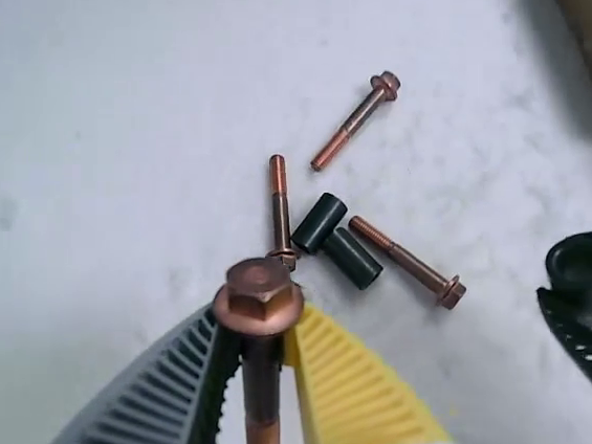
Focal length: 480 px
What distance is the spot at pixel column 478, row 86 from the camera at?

0.268m

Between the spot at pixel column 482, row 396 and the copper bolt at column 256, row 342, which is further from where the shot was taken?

The spot at pixel column 482, row 396

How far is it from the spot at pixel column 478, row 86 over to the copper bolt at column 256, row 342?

0.216m

